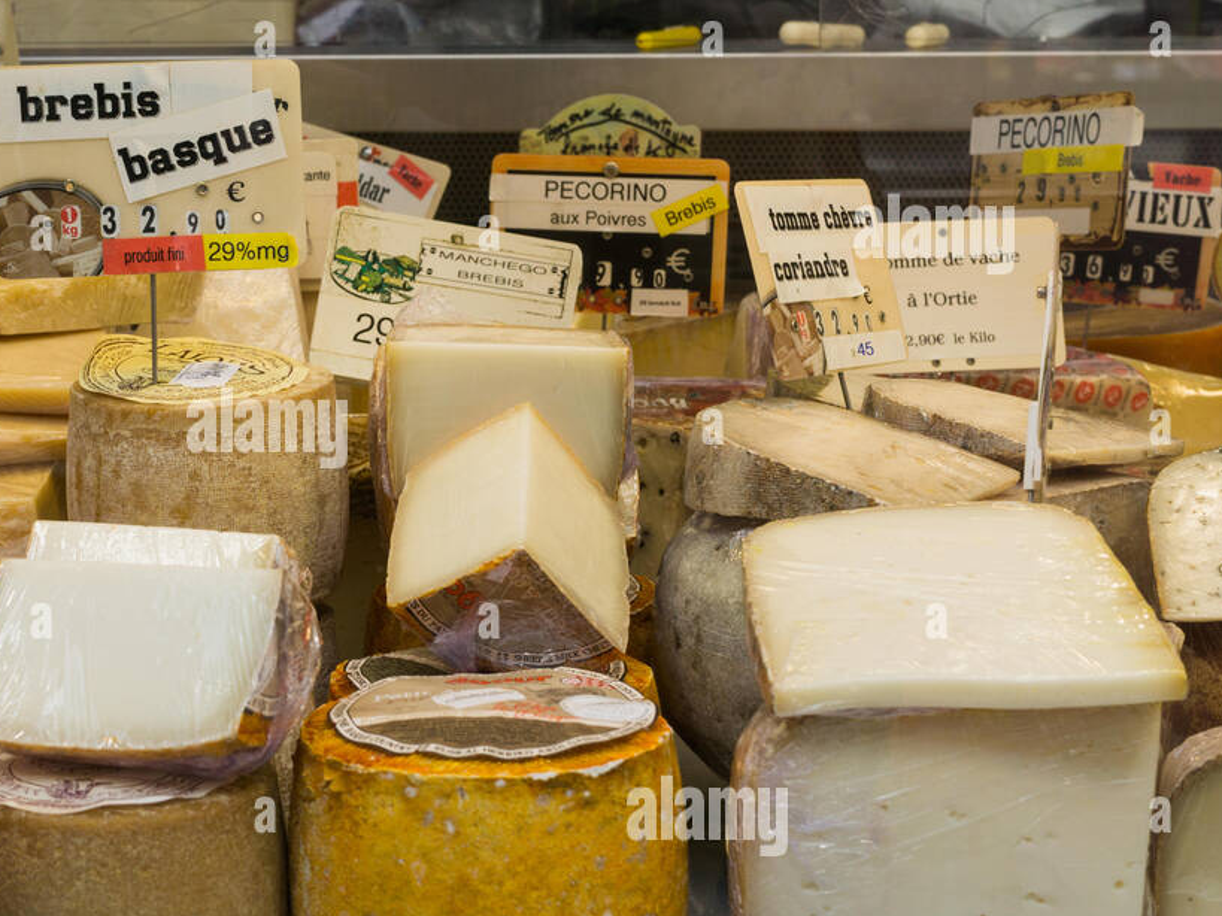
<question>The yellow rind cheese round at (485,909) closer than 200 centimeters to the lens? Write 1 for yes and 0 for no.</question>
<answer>1</answer>
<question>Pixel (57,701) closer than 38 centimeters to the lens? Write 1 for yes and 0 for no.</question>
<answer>0</answer>
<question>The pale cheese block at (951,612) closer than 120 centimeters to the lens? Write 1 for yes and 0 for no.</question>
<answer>1</answer>
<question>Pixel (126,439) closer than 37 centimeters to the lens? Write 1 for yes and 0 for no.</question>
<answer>0</answer>
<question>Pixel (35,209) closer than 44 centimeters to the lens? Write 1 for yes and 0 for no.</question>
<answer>0</answer>
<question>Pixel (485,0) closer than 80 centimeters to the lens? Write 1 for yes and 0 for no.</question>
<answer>0</answer>
